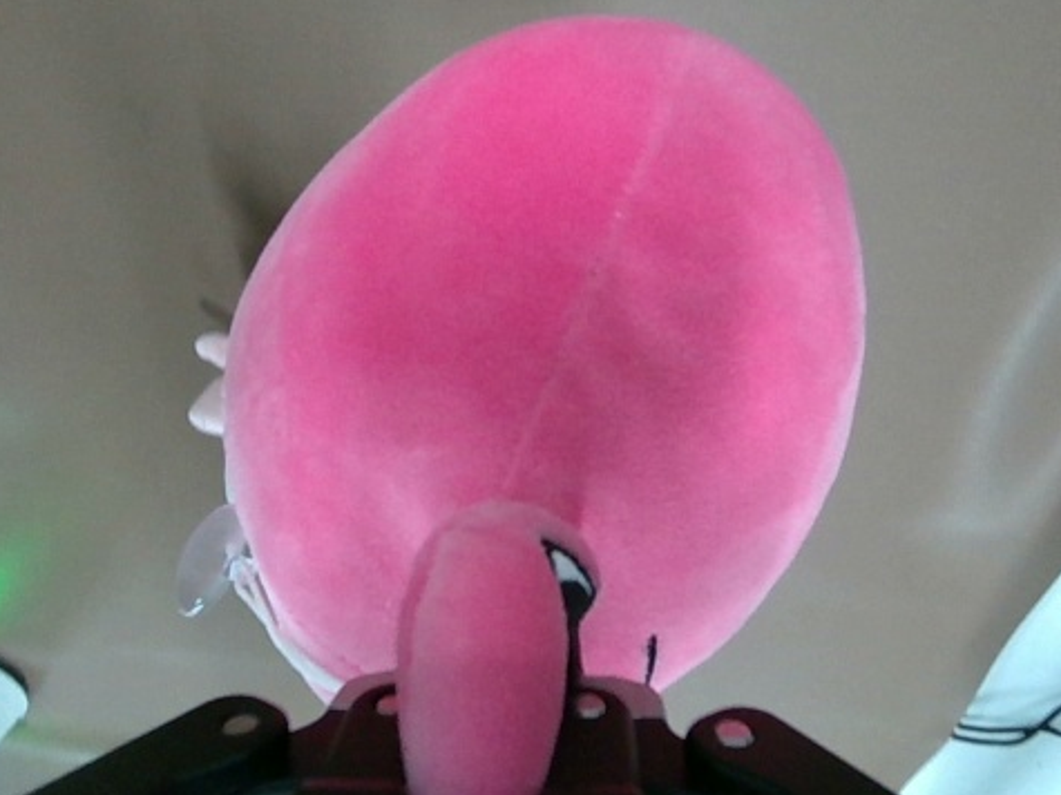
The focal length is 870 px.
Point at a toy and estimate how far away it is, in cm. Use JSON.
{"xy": [548, 338], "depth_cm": 16.0}
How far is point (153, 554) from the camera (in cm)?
74.9
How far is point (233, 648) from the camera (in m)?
0.839
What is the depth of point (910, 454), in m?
0.624
